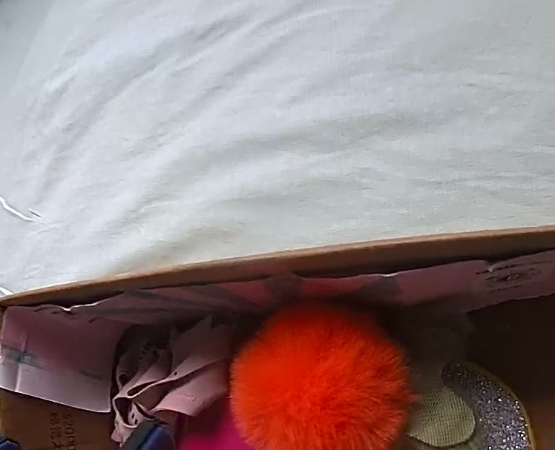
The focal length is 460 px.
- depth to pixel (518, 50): 21 cm.
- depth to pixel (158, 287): 17 cm.
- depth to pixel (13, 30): 49 cm.
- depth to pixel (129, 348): 26 cm.
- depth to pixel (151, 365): 22 cm.
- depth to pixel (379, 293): 15 cm.
